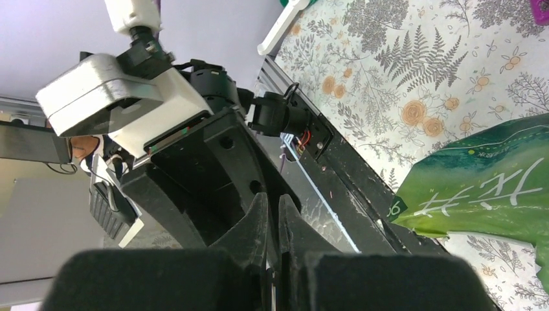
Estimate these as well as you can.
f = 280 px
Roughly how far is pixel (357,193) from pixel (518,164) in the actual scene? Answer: 0.323 m
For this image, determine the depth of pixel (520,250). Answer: 0.314 m
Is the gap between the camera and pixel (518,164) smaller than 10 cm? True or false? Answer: false
